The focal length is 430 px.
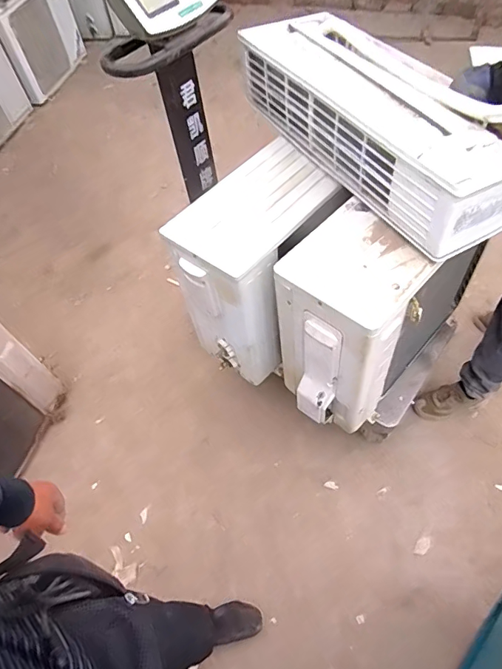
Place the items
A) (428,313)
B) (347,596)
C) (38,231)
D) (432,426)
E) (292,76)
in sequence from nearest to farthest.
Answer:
(292,76) → (347,596) → (428,313) → (432,426) → (38,231)

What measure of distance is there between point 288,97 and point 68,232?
1.644 metres

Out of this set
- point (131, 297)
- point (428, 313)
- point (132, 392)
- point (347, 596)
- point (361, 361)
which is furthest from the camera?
point (131, 297)

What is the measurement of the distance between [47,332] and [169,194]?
3.476ft

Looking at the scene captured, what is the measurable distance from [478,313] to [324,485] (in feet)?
3.647

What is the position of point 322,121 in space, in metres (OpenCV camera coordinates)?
(0.175, -0.511, 1.075)

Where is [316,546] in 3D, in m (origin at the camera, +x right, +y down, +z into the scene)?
(0.213, 0.693, 1.369)

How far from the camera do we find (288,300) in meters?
0.997

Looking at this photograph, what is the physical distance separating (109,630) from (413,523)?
115.4cm

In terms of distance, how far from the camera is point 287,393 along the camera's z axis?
163.7cm

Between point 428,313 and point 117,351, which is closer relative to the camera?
point 428,313

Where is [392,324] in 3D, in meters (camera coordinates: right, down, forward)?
(0.302, -0.021, 0.910)

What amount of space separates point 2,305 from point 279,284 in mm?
1625

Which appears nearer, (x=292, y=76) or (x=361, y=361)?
(x=361, y=361)

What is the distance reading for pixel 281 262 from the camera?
0.980m

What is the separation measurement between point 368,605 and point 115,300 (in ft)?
5.237

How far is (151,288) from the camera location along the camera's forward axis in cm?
206.9

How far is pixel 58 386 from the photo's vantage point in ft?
5.430

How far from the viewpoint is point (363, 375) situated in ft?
3.275

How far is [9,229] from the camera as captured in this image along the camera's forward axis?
8.367ft

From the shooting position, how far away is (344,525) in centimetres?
138.7

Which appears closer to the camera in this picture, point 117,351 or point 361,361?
point 361,361

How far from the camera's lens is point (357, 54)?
1230 millimetres
